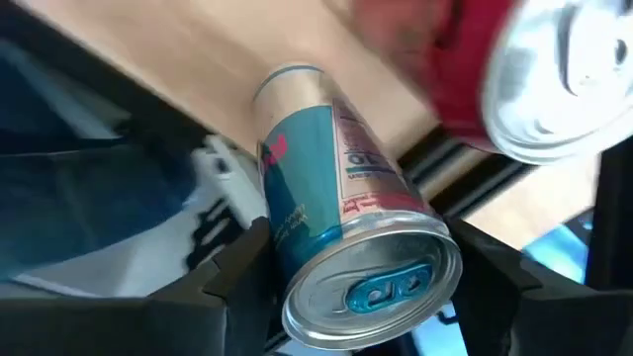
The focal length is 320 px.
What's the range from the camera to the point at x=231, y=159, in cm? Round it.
21 centimetres
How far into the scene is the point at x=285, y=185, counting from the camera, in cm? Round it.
10 centimetres
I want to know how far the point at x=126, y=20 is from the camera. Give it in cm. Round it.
16 centimetres
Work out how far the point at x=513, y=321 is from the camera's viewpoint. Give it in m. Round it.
0.06 metres
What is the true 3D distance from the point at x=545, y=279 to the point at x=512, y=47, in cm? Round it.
5 centimetres
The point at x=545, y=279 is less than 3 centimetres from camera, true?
no
